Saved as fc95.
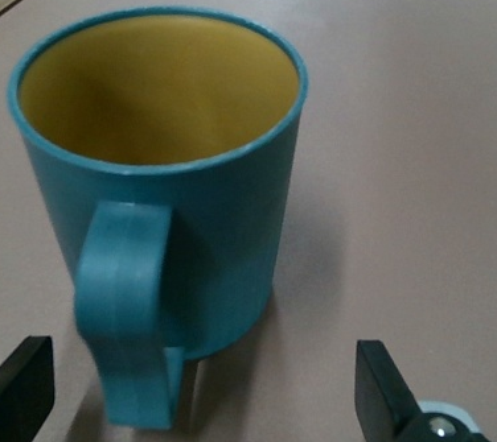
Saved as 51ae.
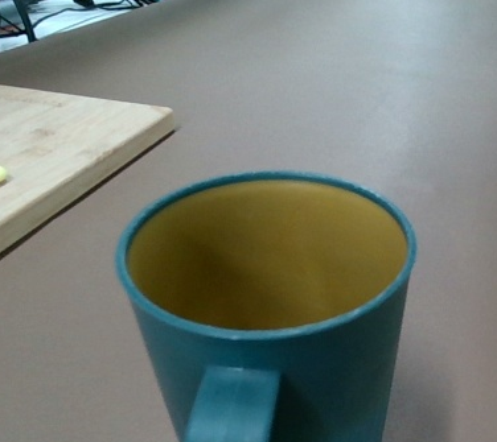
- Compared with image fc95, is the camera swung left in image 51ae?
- yes
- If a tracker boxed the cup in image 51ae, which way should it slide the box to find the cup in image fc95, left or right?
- left
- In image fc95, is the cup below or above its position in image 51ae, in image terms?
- above
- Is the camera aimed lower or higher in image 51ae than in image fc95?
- higher
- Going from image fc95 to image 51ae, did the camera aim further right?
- no
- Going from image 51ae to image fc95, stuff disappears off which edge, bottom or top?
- top
